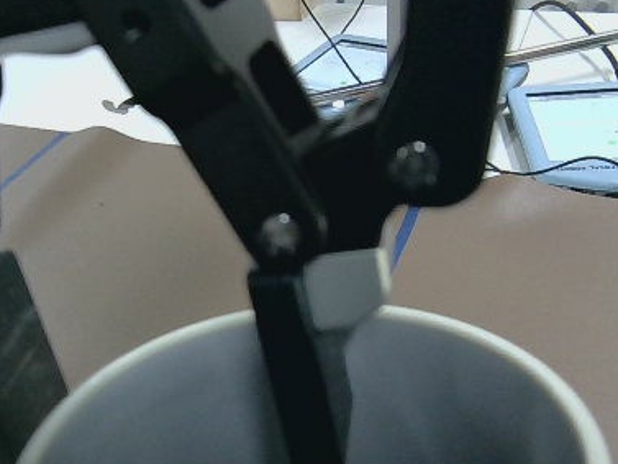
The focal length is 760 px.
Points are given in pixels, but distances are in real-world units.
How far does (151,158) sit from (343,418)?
2.099 feet

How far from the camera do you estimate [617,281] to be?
555mm

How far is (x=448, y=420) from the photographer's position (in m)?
0.13

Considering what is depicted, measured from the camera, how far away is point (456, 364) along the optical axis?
0.406 ft

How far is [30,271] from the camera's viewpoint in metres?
0.61

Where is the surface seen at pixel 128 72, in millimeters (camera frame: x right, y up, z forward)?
(-23, 20, 97)

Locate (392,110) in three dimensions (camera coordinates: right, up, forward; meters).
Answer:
(0.011, 0.016, 0.099)

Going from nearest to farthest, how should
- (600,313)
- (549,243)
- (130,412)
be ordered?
(130,412) < (600,313) < (549,243)

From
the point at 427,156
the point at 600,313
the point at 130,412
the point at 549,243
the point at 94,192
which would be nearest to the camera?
the point at 427,156

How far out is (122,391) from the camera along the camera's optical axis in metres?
0.13

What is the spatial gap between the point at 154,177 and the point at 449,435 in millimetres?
620

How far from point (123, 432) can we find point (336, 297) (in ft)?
0.14

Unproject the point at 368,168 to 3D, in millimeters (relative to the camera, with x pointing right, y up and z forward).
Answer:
(8, 9, 105)

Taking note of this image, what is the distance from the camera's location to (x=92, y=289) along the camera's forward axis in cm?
58.7

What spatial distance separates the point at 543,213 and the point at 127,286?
1.115ft

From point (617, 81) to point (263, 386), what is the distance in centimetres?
93.3

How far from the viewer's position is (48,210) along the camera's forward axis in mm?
684

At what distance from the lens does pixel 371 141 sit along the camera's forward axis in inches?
4.03

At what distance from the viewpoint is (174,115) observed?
3.93 inches

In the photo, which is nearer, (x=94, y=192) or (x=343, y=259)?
(x=343, y=259)

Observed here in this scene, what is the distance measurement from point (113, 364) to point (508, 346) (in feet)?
0.22

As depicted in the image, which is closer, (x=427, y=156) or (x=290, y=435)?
(x=427, y=156)
